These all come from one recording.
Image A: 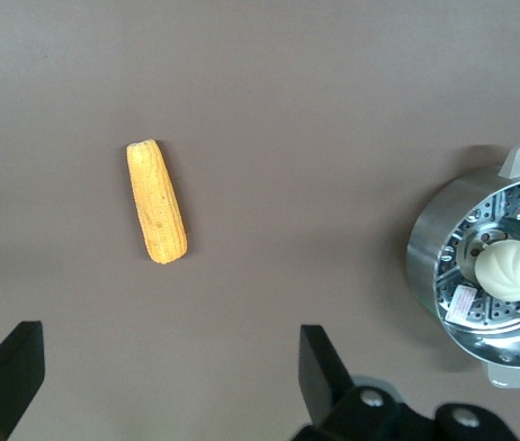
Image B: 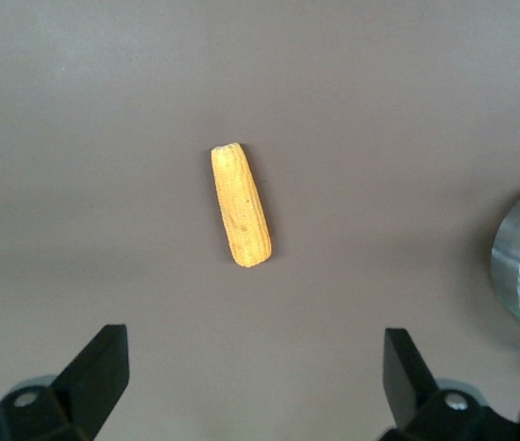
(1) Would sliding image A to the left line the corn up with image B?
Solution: No
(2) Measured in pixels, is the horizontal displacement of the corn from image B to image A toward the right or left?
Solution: Left
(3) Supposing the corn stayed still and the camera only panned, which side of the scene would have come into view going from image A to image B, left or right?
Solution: Left
